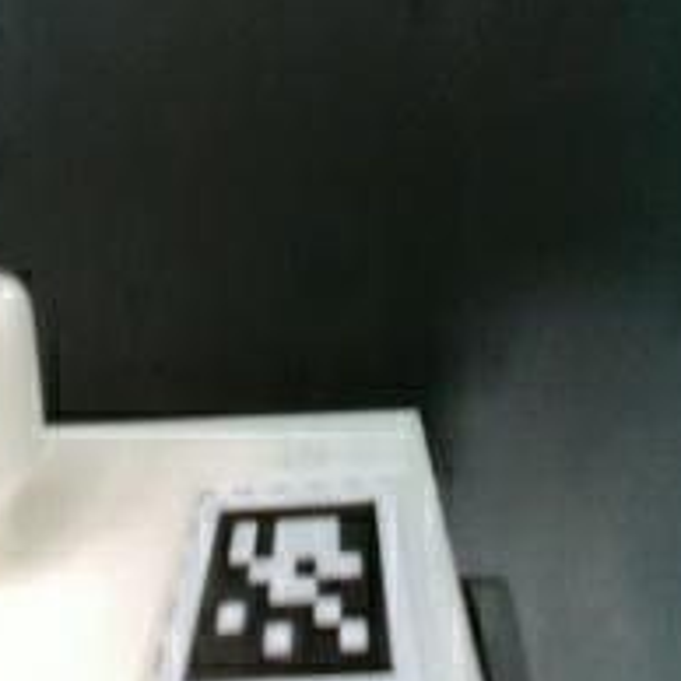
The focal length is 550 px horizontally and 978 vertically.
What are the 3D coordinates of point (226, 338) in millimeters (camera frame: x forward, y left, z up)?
(93, 19, 0)

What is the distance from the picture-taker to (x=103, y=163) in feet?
0.289

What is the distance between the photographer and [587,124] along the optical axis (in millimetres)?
88

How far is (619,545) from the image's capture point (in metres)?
0.100

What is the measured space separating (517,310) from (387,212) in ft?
0.078

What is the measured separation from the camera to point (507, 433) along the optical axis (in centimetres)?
9.6

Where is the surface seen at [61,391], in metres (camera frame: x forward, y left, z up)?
(0.094, 0.047, -0.005)

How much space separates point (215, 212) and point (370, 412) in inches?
1.25

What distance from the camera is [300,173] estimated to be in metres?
0.089

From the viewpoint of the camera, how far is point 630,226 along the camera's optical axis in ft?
0.297

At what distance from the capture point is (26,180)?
0.088 meters

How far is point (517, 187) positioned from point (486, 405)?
21mm

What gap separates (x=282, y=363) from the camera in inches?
3.68

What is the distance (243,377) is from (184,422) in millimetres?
11

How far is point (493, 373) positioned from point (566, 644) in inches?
1.31

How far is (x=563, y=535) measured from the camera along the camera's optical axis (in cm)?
9.9

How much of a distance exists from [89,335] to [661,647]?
10.7 centimetres

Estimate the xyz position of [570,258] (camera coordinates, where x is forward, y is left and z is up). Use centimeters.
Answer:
(9.1, -3.8, 0.8)
